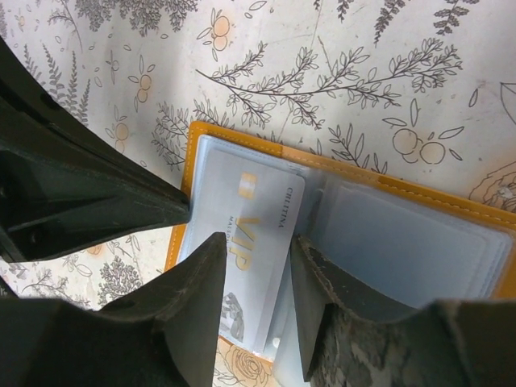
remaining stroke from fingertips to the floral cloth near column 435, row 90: 26 mm.
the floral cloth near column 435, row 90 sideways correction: 63 mm to the right.
